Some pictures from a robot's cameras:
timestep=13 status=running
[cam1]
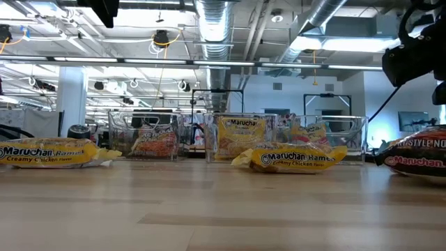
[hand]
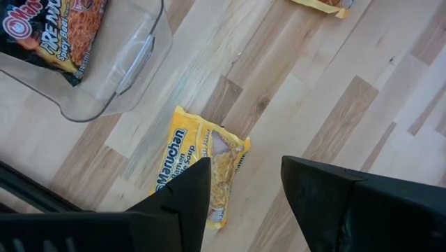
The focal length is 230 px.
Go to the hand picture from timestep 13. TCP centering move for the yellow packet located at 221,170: left 0.6 inches, down 4.0 inches
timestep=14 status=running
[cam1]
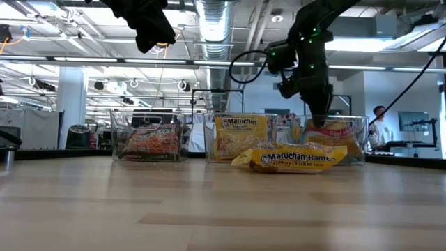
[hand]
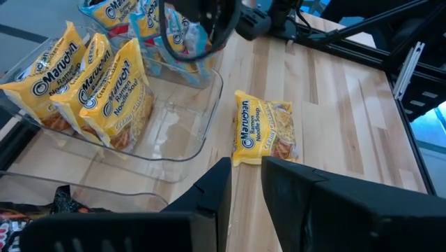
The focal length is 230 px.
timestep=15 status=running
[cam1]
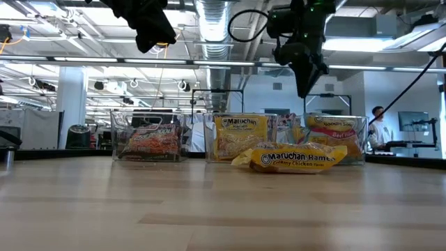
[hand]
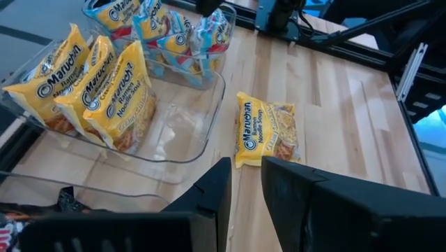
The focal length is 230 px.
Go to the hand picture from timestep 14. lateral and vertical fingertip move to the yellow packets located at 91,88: left 7.5 inches, up 0.1 inches
